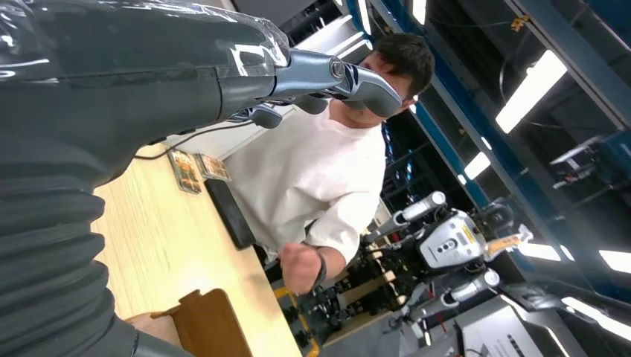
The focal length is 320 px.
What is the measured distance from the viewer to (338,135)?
2.776ft

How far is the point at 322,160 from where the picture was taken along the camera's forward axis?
84.3 cm
